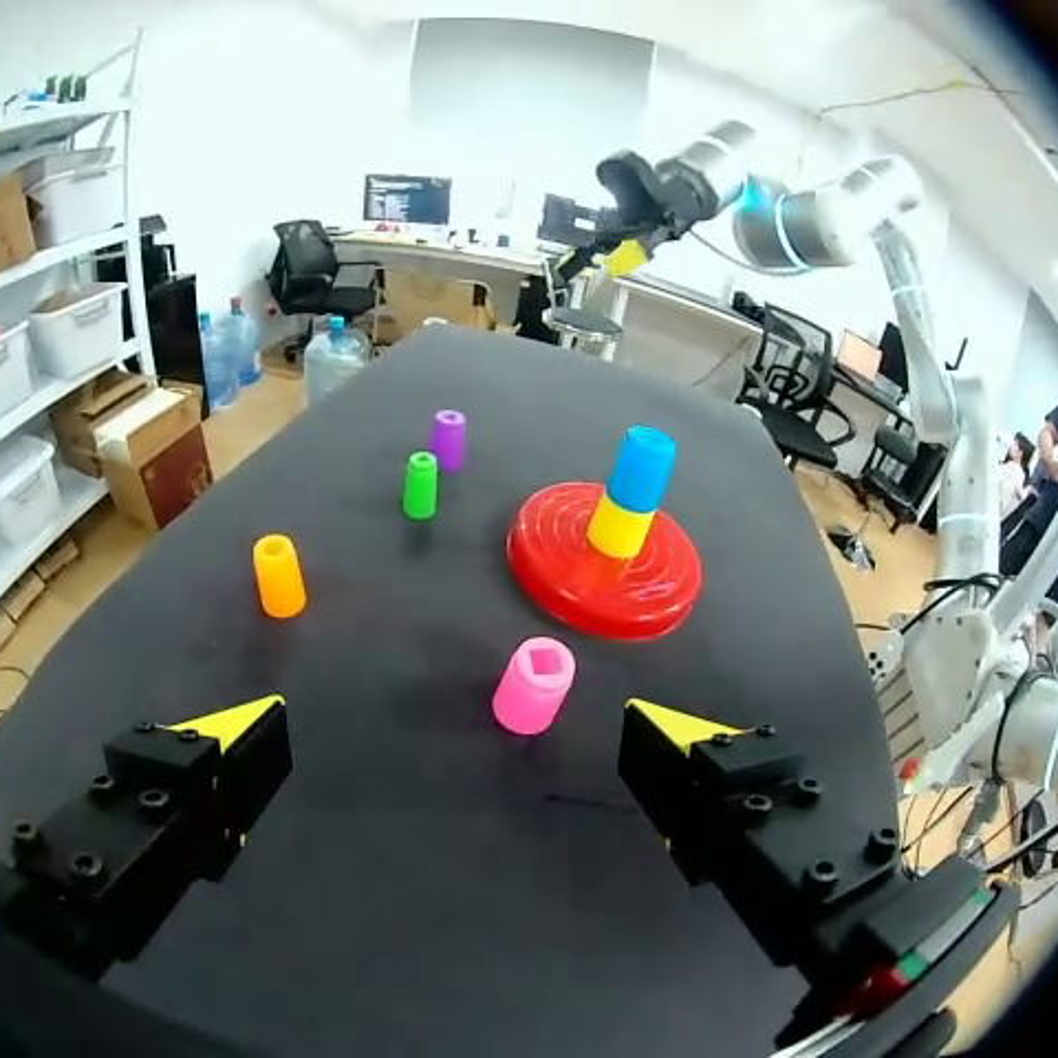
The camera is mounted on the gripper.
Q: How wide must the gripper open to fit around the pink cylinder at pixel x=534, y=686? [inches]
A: Approx. 1.5 inches.
